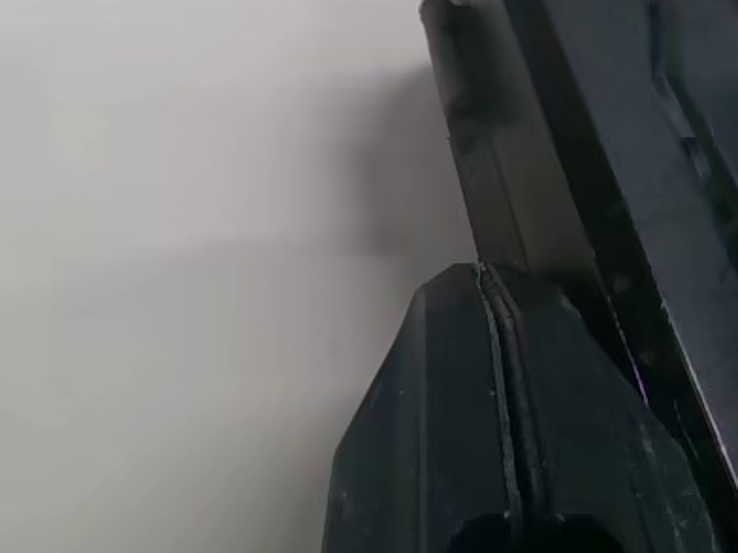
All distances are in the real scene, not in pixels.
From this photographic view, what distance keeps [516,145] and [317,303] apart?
0.037 m

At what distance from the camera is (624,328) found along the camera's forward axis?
8.1 cm

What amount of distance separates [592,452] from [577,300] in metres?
0.029

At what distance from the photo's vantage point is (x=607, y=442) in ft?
0.202

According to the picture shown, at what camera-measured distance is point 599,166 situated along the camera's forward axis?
0.094 m

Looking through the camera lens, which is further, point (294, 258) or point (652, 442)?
point (294, 258)

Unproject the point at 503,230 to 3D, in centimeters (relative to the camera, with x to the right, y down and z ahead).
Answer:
(1.9, -0.6, 10.3)

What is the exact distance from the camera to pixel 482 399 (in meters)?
0.065

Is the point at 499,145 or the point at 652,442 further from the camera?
the point at 499,145

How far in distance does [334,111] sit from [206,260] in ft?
0.126

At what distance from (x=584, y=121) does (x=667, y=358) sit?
0.120ft

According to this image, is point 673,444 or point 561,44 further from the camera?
point 561,44

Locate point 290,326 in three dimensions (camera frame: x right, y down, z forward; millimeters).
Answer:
(-11, 7, 105)

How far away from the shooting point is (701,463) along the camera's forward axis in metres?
0.073

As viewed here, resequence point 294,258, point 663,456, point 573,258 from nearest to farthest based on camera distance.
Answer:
point 663,456, point 573,258, point 294,258

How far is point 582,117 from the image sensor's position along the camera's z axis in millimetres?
99

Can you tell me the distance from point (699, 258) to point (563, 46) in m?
0.040

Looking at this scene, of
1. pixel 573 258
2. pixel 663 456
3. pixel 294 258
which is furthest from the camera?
pixel 294 258

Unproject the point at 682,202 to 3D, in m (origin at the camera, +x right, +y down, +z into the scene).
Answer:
(0.040, -0.009, 0.092)

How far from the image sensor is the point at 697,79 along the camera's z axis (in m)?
0.108

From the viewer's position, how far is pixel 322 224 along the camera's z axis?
0.117m

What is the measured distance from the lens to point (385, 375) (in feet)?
0.239
